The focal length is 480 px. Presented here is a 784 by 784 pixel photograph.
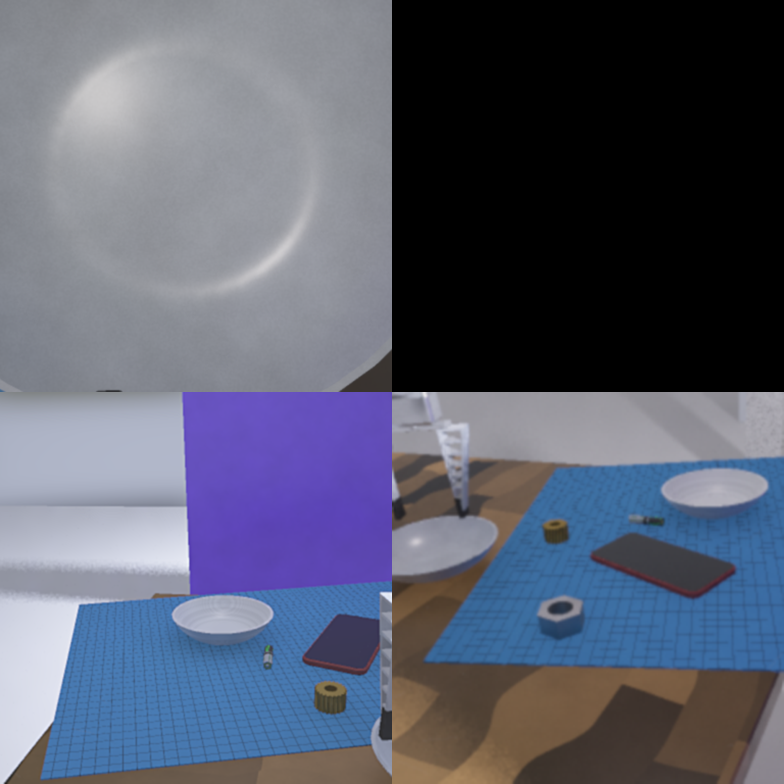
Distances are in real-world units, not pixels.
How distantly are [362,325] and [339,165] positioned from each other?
0.047 m

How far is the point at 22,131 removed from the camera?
14.2 cm

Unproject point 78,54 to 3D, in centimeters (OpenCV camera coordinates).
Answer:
(-3.3, -3.9, 13.5)

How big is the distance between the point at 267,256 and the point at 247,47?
6.5cm

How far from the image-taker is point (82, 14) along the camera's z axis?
0.421ft

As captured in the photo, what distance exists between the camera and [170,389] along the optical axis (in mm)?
153

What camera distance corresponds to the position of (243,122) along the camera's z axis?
0.140 metres

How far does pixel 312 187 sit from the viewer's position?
0.478 feet

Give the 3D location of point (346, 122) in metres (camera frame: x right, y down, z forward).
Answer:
(0.042, -0.021, 0.134)

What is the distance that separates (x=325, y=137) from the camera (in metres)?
0.139

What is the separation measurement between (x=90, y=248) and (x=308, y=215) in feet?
0.229

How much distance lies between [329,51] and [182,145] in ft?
0.159

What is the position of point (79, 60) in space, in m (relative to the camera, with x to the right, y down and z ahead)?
(-0.032, -0.038, 0.136)

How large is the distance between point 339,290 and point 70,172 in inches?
3.49

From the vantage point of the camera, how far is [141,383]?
154 mm

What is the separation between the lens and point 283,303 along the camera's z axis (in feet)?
0.502

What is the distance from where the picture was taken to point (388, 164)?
0.429 ft

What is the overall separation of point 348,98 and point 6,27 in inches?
3.59
